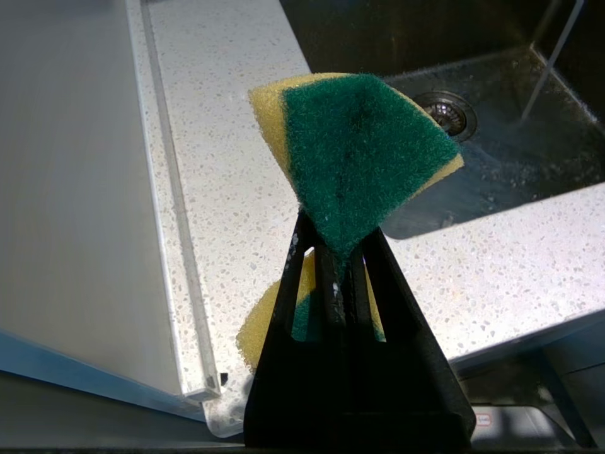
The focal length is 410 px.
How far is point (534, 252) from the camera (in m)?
0.326
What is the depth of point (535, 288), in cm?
31.3
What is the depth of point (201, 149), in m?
0.398
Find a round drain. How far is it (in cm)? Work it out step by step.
Location: (445, 106)
Edges: (430, 92), (472, 133)
Span in the image = √((472 - 430)² + (133 - 92)²) = 59 px
Actual span ≈ 10.4 cm
Depth = focal length · actual span / span in the image = 410 · 10.4 / 59 = 72.3 cm
